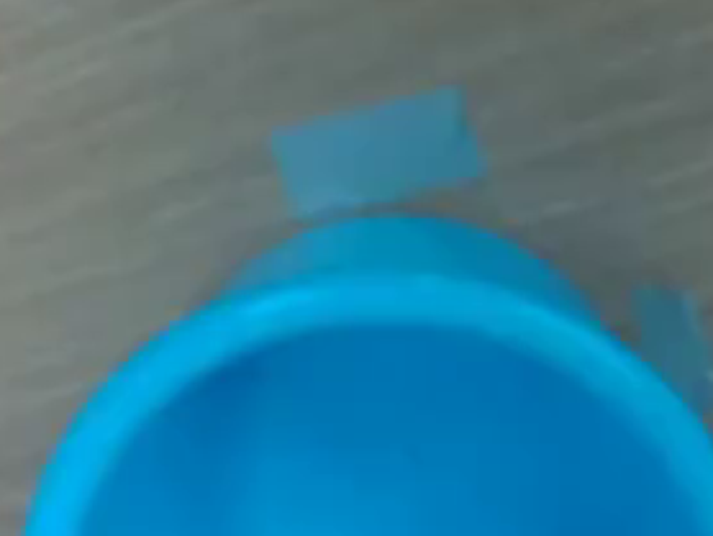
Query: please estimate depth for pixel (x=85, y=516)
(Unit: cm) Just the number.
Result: 21.0
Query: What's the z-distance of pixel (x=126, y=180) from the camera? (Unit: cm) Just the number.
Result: 27.0
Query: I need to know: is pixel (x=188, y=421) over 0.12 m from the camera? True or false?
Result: true
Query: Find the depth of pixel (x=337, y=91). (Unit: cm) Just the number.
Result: 26.4
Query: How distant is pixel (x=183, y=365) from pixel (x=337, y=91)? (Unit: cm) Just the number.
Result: 7.6
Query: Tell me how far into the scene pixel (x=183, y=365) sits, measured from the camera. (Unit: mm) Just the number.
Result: 204
